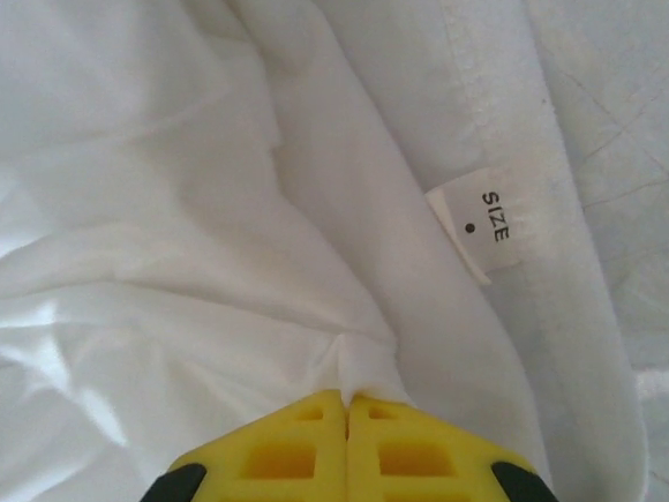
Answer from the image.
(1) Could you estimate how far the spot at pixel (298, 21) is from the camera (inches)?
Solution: ~4.2 in
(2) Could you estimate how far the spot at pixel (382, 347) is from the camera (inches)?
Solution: ~4.4 in
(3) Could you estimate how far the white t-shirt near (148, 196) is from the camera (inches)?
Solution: ~4.8 in
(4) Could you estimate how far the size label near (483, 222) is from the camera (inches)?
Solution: ~4.3 in
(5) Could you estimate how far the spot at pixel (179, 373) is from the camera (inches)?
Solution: ~5.4 in
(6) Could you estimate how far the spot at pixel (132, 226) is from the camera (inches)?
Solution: ~5.2 in
